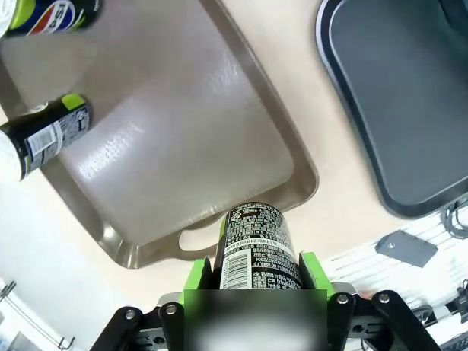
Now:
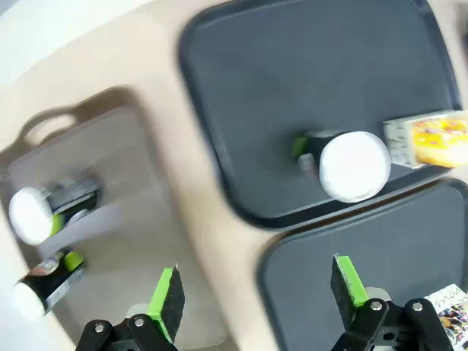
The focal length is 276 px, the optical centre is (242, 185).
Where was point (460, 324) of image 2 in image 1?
out of view
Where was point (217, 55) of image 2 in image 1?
out of view
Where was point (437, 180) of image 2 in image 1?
out of view
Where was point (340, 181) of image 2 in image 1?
out of view
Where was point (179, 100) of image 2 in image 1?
out of view
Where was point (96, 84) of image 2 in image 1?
out of view
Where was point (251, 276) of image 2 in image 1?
[314, 51]
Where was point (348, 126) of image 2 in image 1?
out of view
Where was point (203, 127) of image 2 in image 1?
out of view
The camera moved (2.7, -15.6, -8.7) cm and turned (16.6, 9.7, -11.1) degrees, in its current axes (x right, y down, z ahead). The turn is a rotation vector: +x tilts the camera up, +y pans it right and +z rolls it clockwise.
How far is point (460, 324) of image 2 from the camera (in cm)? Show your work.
Match in image 1: out of view, so can't triangulate
Depth ≈ 27.7 cm
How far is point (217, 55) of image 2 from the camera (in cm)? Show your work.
Match in image 1: out of view, so can't triangulate
Depth ≈ 27.7 cm
